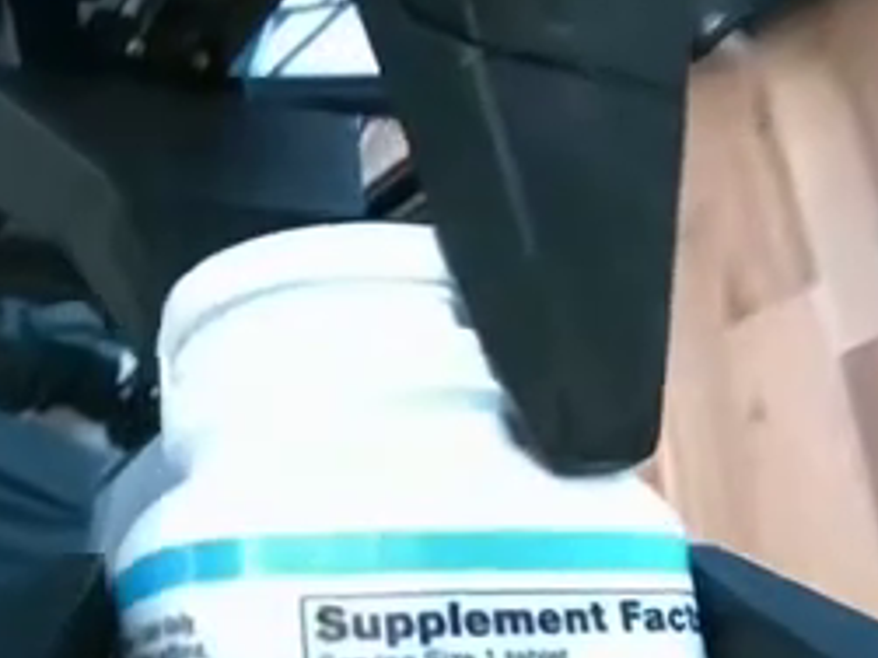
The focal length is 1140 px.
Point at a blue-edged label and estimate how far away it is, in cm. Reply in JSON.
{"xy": [355, 554], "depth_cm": 8.4}
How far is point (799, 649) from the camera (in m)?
0.083
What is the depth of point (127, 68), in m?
0.159
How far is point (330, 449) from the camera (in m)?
0.089
